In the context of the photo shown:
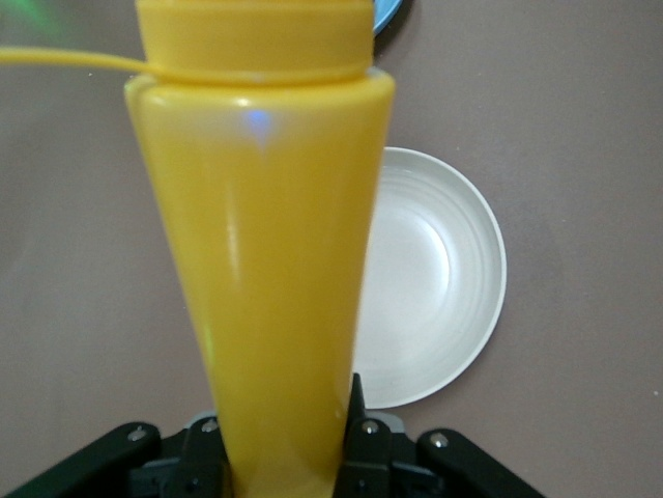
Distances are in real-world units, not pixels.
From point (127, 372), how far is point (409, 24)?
424mm

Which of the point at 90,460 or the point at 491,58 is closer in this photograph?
the point at 90,460

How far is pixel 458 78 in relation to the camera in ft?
1.13

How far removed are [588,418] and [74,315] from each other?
46.8 cm

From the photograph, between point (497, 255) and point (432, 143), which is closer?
point (497, 255)

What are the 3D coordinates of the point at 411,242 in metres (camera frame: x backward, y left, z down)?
(-0.313, -0.061, -0.006)

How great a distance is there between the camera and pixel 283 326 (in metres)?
0.07

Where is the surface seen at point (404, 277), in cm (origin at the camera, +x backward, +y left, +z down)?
(-30.9, -5.4, 2.1)

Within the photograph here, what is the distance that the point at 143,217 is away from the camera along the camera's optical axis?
423mm

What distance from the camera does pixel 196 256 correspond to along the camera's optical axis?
2.71 inches

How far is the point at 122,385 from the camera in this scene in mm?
376

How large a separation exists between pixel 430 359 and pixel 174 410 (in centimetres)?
22.9

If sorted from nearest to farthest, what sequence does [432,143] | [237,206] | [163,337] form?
[237,206], [432,143], [163,337]

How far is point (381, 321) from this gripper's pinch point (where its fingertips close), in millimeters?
150

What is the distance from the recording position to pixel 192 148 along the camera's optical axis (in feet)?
0.20

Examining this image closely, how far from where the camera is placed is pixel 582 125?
11.87 inches

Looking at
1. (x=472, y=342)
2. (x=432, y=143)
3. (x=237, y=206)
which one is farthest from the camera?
(x=432, y=143)

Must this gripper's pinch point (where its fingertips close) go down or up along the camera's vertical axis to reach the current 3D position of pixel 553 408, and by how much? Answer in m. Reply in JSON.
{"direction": "down", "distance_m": 0.044}

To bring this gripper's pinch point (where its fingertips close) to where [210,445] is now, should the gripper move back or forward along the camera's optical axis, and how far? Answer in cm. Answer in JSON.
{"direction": "back", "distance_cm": 5.6}

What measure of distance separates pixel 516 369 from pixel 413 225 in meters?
0.13

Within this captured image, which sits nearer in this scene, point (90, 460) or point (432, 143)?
point (90, 460)

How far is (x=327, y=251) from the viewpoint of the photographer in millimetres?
70

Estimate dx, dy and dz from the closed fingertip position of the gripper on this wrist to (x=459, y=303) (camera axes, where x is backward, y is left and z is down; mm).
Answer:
(-123, -101, -22)

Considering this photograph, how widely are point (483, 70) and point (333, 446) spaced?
0.34m

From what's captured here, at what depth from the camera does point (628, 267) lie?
0.880 ft

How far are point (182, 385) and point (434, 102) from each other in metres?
0.33

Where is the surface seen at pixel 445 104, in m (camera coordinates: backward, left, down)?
(-0.342, -0.096, -0.125)
